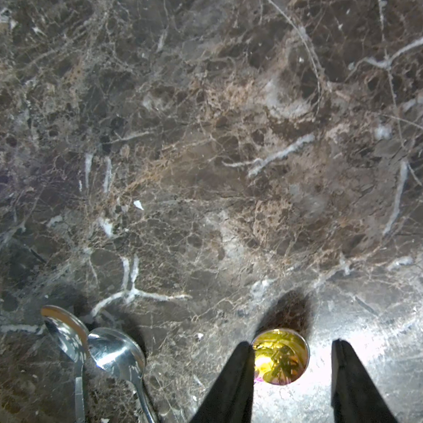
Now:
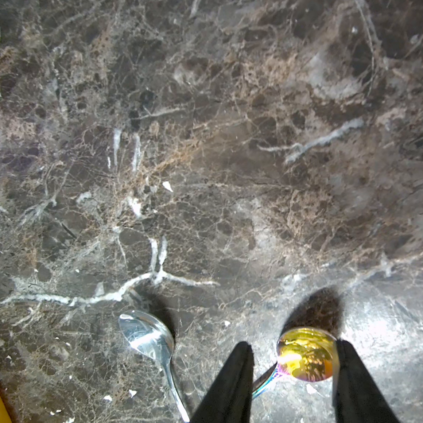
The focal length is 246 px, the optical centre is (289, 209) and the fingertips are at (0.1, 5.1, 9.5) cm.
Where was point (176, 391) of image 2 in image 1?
[150, 414]
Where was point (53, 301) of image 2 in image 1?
[19, 331]
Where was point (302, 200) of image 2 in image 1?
[265, 210]
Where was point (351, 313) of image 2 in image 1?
[317, 313]
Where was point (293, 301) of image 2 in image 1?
[262, 306]
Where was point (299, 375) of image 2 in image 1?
[271, 380]
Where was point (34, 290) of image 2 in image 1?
out of view
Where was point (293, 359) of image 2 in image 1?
[264, 363]
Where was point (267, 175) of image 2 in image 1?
[232, 189]
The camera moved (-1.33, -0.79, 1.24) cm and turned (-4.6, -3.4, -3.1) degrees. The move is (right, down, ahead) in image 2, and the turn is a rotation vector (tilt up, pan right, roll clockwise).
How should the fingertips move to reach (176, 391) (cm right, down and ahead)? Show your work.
In image 1: (150, 414)
Lens distortion: small
Without the rotation = (150, 414) rotated by (4.6, 3.4, 3.1) degrees = (167, 370)
Parallax in y = 370 - 391 = -21 px
Pixels from centre = 370 - 209 = 161 px
Depth = (focal length * move down - pixels from centre * move ahead) / parallax = (246 * (-0.79) - 161 * 1.24) / (-21) = (-194.34 - 199.64) / (-21) = -393.98 / (-21) = 18.8 cm
Right of the camera ≈ -8.7 cm
Down from the camera ≈ 13.0 cm
From the fingertips = (right, down, depth) - fingertips = (-8.7, 13.0, 18.8) - (0.1, 5.1, 9.5) = (-8.8, 7.9, 9.3) cm
Between the fingers? no
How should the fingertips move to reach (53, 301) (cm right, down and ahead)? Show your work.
In image 1: (19, 331)
Lens distortion: small, but non-square pixels can throw off triangulation
Estimated depth ≈ 20.6 cm
Right of the camera ≈ -19.9 cm
Down from the camera ≈ 7.2 cm
From the fingertips = (right, down, depth) - fingertips = (-19.9, 7.2, 20.6) - (0.1, 5.1, 9.5) = (-20.0, 2.1, 11.1) cm
Between the fingers? no
